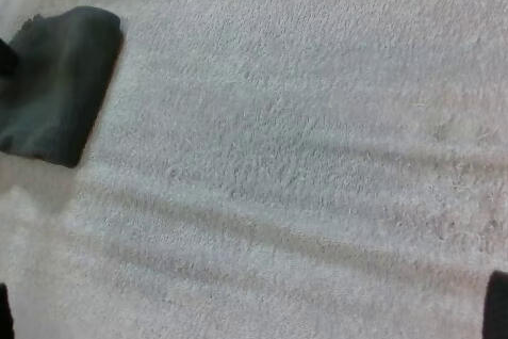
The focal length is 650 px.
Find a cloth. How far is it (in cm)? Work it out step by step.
Pixel: (37, 113)
Edges: (20, 155), (80, 8)
Apparent size = √((80 - 20)² + (155 - 8)²) = 159 px
Physical size ≈ 14.4 cm
Depth = focal length × physical size / apparent size = 650 × 14.4 / 159 = 58.9 cm
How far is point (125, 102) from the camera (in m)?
0.565
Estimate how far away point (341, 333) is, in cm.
37.5
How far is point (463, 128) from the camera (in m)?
0.374
